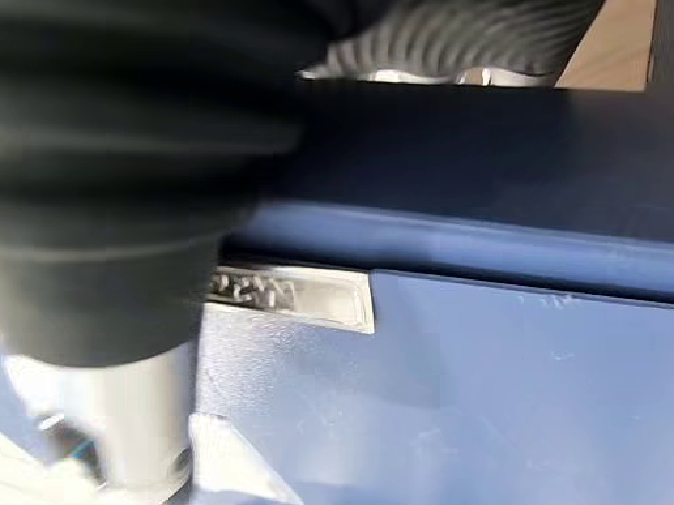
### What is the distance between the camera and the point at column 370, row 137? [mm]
Around 81 mm

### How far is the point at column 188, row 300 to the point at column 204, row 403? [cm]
Around 7.6 cm

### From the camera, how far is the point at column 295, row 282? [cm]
Around 8.0 cm

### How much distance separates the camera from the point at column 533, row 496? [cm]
Around 11.3 cm

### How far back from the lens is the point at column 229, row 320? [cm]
Around 9.5 cm

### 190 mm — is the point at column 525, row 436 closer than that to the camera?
Yes

